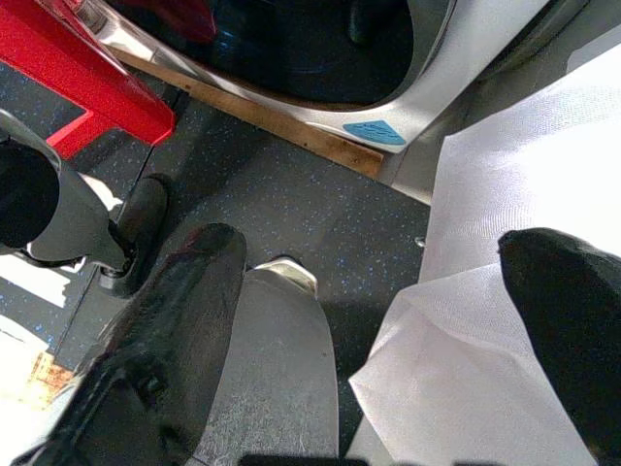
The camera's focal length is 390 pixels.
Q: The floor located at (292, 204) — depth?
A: That's 650 mm.
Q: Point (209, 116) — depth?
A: That's 663 mm.
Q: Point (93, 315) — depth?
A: That's 654 mm.
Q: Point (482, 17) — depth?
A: That's 295 mm.
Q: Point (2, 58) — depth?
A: That's 399 mm.
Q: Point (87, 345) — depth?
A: That's 651 mm.
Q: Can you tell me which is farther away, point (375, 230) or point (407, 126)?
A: Point (375, 230), it's more distant.
